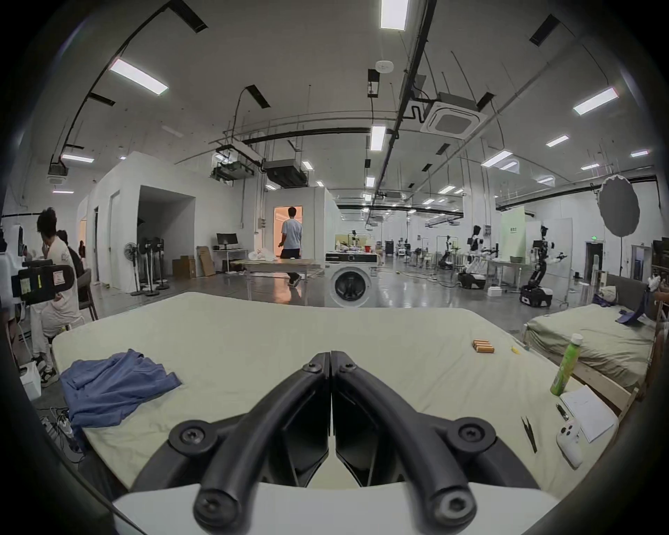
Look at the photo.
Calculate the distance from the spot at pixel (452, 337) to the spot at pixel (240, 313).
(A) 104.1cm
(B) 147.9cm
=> A
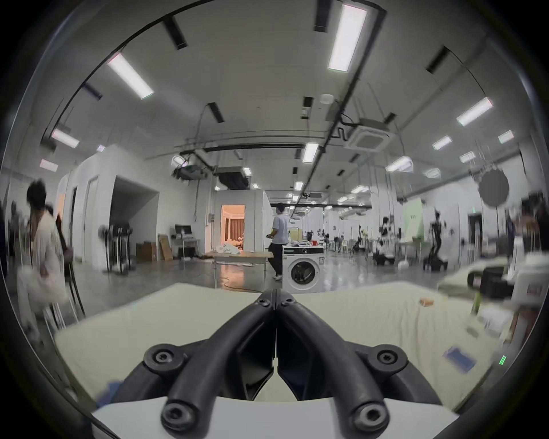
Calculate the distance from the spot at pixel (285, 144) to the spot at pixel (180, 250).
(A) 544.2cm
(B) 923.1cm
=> A
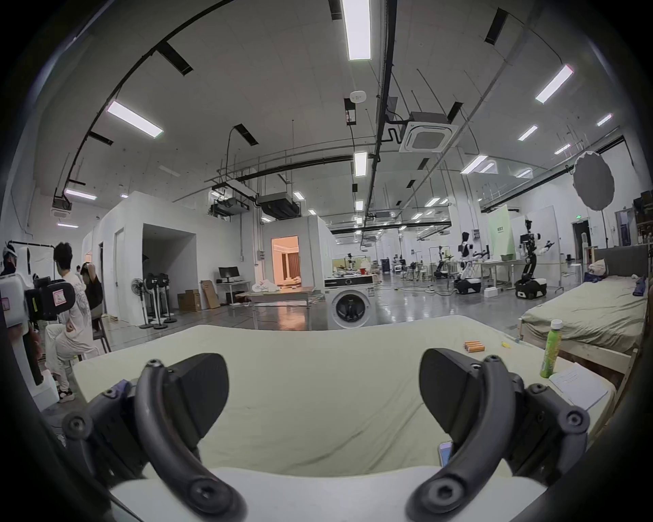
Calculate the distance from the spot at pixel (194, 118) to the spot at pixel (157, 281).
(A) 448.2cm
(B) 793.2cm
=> A
